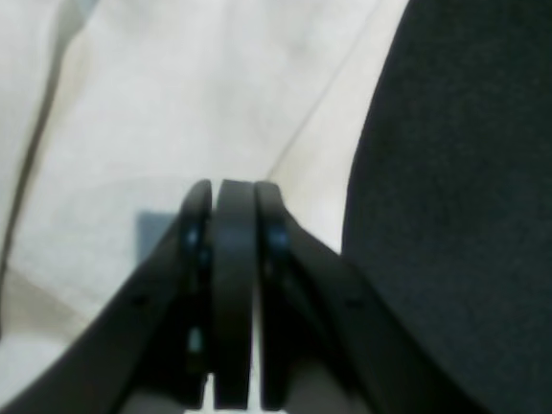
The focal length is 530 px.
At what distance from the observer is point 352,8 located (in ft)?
0.426

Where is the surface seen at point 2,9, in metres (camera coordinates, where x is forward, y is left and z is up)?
(0.119, 0.061, 0.044)

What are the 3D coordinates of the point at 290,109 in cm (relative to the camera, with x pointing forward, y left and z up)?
(13.1, -0.3, 2.3)

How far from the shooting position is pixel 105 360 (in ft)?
0.220

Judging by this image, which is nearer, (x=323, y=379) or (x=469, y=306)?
(x=323, y=379)

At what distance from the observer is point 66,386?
0.063m

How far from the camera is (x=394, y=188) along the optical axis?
0.142 metres

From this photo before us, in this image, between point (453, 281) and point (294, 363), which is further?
point (453, 281)

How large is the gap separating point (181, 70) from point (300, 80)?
2.8cm

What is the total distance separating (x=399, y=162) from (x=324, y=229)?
0.026 metres

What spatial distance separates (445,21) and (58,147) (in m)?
0.098

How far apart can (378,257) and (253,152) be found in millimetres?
45

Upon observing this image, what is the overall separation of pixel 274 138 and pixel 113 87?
0.040m

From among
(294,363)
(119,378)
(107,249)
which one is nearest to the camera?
(119,378)

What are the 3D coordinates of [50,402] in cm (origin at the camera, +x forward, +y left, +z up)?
(6.0, 2.7, -2.4)

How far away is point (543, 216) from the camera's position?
149mm

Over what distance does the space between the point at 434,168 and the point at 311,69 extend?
0.138 feet

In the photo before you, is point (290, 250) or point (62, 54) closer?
point (290, 250)

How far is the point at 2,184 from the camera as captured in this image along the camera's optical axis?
11.6 centimetres

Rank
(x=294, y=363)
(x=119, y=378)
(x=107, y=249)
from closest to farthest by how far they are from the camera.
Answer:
(x=119, y=378)
(x=294, y=363)
(x=107, y=249)

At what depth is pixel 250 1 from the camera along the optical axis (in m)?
0.127

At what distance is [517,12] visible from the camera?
0.456ft

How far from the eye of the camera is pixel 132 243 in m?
0.121
